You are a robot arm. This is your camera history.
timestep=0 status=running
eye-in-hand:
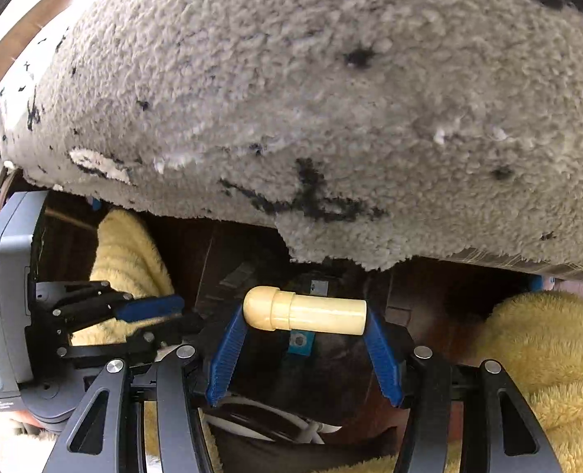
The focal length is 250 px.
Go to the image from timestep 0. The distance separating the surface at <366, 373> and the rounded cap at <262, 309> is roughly 150 mm.
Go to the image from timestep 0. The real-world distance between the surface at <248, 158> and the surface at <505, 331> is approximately 315 mm.
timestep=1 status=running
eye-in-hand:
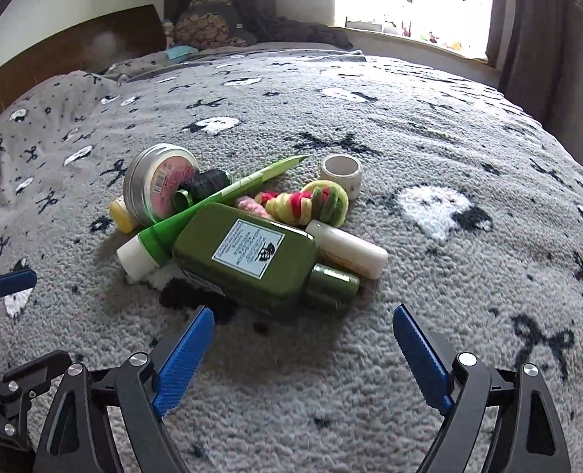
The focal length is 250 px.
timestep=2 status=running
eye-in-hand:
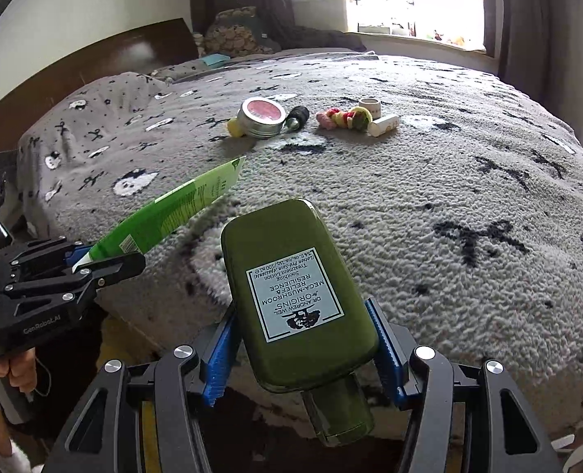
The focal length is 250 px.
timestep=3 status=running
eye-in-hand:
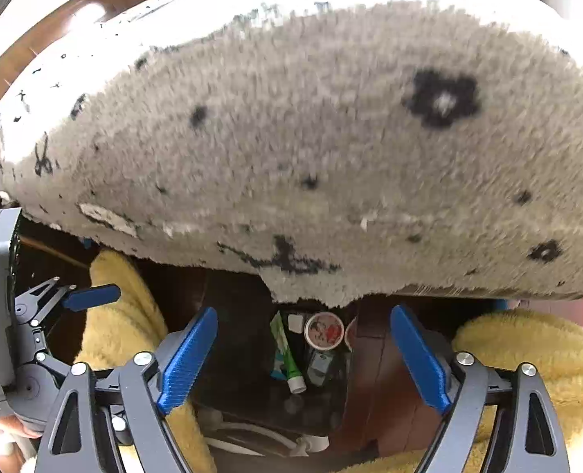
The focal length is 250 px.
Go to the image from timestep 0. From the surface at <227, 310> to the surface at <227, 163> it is 73 mm.
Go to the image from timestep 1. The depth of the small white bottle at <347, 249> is 145 mm.
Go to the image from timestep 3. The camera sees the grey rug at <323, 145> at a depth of 95 mm.
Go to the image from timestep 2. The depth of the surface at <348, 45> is 1247 mm.
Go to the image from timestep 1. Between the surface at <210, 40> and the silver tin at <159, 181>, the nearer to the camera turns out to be the silver tin at <159, 181>.
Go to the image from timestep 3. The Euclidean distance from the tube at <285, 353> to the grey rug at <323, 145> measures 390 mm.
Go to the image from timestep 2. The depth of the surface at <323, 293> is 92 mm.
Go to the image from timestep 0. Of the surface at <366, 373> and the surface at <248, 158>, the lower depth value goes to the surface at <248, 158>.
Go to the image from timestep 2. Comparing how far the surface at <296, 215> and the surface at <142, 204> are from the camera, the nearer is the surface at <296, 215>.
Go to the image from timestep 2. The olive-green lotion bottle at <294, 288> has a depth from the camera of 94 mm.
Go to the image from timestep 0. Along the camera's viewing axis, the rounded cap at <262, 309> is 107 mm out.
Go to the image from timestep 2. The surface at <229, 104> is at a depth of 511 mm.
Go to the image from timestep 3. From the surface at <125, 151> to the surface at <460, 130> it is 175 mm.
